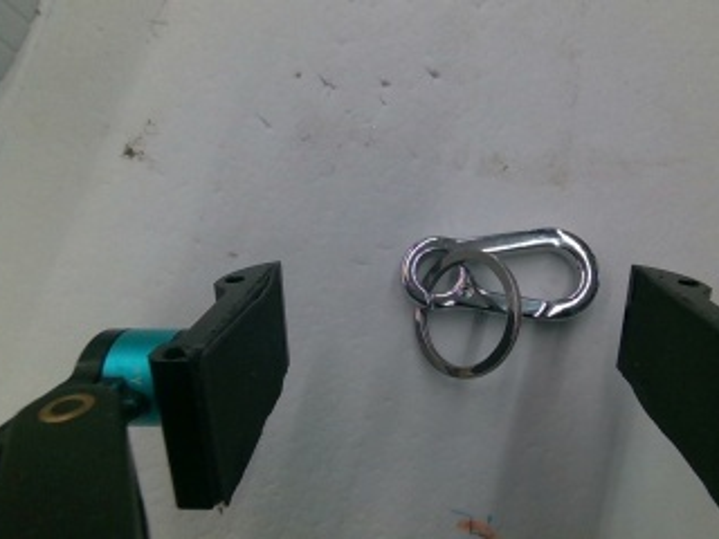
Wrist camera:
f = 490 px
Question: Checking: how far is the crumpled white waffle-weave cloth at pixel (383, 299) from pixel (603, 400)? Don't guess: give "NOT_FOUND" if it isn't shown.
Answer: NOT_FOUND

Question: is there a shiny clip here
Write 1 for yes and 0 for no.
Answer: 1

